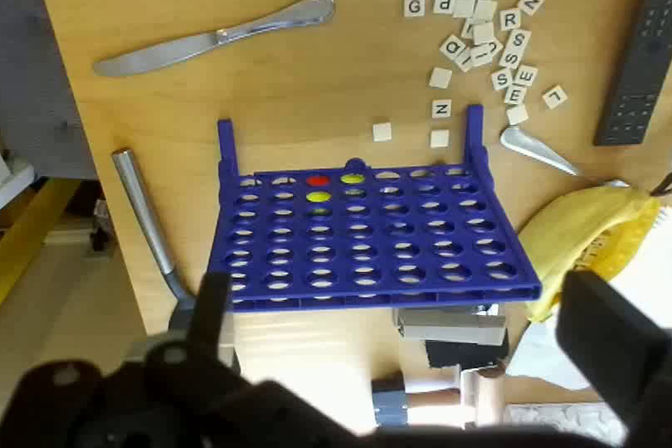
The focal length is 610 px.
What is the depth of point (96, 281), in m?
1.553
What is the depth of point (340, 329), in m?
0.836
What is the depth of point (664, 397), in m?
0.094
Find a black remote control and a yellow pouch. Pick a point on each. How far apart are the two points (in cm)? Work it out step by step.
Black remote control: at (649, 58), depth ≈ 58.6 cm
Yellow pouch: at (566, 236), depth ≈ 68.6 cm
Offset in the image plane ≈ 17.7 cm
Depth offset = 68.6 − 58.6 = 10.0 cm
Straight-line distance = √(offset in the image plane² + depth offset²) = √(17.7² + 10.0²) = 20.3 cm
